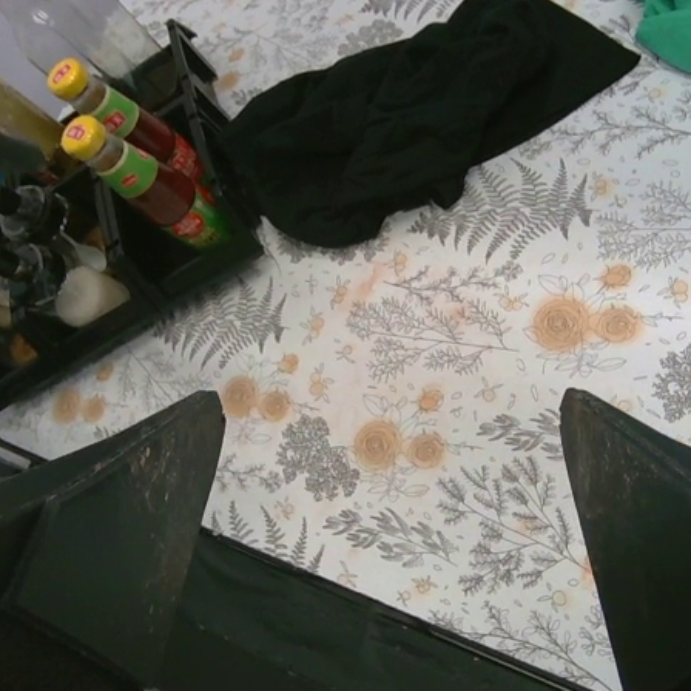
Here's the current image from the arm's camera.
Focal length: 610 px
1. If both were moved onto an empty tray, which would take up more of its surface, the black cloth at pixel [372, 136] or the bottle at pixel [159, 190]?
The black cloth
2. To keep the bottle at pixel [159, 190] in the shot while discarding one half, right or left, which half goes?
Right
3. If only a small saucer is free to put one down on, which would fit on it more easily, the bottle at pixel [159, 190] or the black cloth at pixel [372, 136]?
The bottle
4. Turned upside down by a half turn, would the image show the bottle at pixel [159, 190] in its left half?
No
